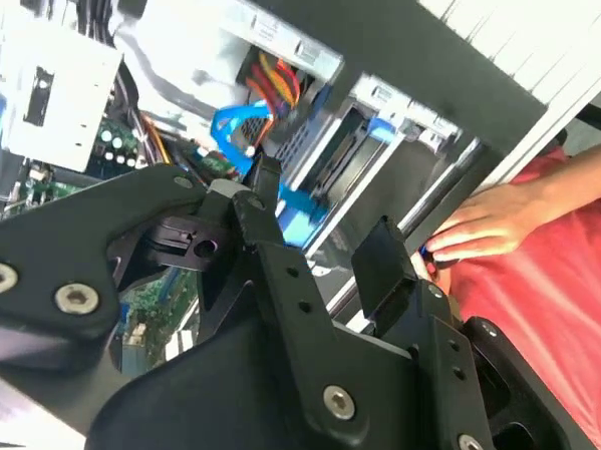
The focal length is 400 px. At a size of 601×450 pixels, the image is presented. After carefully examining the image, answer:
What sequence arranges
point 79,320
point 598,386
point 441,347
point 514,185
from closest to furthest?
point 79,320 → point 441,347 → point 514,185 → point 598,386

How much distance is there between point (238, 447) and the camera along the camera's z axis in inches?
2.30

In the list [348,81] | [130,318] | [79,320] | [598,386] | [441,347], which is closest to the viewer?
[79,320]

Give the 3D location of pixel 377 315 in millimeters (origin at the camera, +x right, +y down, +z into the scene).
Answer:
(26, 30, 132)

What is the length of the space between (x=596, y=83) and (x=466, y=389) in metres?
0.55

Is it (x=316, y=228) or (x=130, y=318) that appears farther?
(x=130, y=318)

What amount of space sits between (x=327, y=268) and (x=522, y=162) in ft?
1.27

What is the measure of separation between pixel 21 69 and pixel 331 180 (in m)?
0.17

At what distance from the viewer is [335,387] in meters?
0.07

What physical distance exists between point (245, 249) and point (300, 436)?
47mm

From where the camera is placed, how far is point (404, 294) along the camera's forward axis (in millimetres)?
127

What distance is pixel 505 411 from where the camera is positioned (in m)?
0.10

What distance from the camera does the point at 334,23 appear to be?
169mm

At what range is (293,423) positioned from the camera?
2.43 inches

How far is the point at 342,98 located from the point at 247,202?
0.11 m

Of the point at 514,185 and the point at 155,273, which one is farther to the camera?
the point at 514,185

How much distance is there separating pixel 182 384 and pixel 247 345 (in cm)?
1.5

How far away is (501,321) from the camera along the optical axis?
0.74m

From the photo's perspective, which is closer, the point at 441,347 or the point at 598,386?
the point at 441,347

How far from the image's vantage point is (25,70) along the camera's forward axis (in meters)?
0.16

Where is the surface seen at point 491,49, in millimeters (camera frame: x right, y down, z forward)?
(196, -180, 406)

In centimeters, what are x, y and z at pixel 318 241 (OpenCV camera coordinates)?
(1.3, 1.2, 28.6)

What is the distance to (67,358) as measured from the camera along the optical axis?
0.06 m
